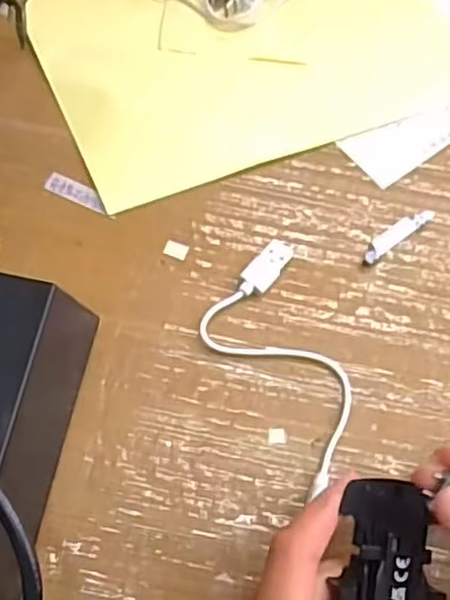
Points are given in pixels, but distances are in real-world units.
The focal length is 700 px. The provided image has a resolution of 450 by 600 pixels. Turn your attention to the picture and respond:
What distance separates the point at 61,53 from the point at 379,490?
275mm

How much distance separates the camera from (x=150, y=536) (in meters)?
0.266

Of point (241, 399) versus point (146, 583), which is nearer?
point (146, 583)

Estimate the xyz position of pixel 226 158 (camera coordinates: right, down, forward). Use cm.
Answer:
(0.0, -6.9, 35.6)

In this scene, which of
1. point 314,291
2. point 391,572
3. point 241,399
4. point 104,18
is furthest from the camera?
point 104,18

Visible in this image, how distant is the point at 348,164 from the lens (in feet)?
1.190

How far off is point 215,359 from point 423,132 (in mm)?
169

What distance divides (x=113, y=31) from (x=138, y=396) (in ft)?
0.680

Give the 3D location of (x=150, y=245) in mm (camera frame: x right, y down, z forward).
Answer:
(-35, -25, 330)

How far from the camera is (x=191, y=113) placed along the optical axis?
0.368 metres

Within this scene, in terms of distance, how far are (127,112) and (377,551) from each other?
0.246 meters

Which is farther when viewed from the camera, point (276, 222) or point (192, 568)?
point (276, 222)

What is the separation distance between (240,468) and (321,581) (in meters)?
0.063

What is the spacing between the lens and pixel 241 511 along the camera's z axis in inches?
10.80

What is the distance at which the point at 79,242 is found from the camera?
32.6 cm

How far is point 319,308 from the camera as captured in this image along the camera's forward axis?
12.71 inches

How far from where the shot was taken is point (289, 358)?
1.014 feet

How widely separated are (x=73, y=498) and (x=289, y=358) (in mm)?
111

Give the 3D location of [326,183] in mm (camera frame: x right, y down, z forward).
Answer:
(50, -56, 355)

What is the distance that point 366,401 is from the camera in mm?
302

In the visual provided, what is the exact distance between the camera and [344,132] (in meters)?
0.370

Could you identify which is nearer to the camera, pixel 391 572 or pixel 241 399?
pixel 391 572

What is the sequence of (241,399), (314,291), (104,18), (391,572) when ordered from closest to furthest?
(391,572), (241,399), (314,291), (104,18)
